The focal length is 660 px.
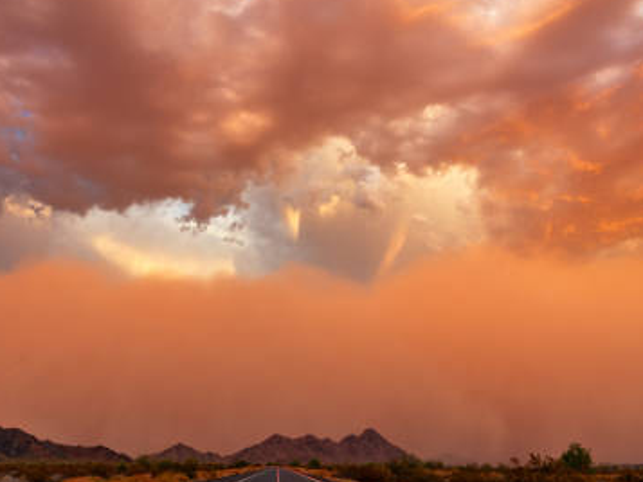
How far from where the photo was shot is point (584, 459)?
3065 inches

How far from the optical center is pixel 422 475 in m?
42.9

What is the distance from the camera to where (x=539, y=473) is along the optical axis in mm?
27273

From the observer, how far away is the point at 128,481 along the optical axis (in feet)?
131

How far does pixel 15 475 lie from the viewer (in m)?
58.4

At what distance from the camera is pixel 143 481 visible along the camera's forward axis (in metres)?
39.6

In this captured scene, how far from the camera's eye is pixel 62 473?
227 ft
